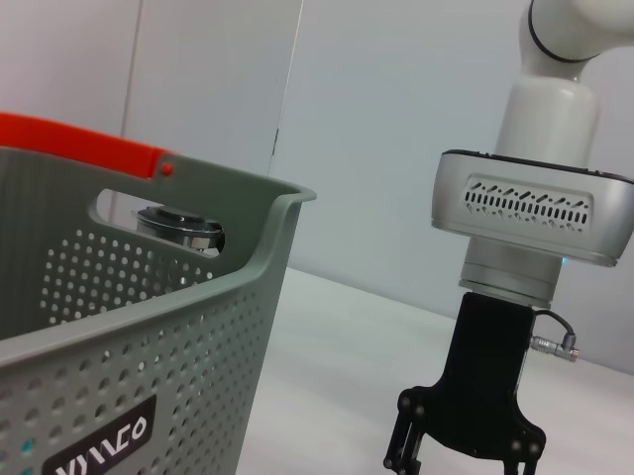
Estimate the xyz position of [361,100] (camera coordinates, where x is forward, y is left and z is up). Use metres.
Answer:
(0.863, -0.072, 0.201)

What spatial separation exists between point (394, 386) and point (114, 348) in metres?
0.418

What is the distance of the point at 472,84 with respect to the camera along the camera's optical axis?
805 millimetres

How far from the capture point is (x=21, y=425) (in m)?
0.183

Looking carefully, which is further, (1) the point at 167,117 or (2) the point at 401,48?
(2) the point at 401,48

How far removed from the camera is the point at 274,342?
633 mm

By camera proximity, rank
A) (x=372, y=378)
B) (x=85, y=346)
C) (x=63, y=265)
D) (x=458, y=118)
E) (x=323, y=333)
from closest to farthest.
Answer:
(x=85, y=346)
(x=63, y=265)
(x=372, y=378)
(x=323, y=333)
(x=458, y=118)

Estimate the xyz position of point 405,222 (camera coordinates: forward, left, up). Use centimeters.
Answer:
(86.7, -13.7, 2.7)

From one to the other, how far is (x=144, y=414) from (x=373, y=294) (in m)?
0.681

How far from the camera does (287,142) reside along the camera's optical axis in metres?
0.915

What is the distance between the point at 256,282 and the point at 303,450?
0.607 feet

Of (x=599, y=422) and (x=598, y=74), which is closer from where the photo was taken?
(x=599, y=422)

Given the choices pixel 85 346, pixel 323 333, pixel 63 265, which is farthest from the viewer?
pixel 323 333

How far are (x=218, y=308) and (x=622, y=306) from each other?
2.235 feet

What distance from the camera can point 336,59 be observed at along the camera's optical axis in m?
0.866

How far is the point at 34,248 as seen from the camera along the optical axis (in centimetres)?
45.0

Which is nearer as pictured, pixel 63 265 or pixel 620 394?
pixel 63 265

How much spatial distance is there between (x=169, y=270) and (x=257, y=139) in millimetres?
465

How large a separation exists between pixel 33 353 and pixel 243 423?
0.685ft

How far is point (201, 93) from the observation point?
70.9cm

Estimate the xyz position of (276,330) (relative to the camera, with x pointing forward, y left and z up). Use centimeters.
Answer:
(67.0, 3.8, -9.9)

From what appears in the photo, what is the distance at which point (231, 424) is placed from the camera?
33.7cm

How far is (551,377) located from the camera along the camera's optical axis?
0.712m
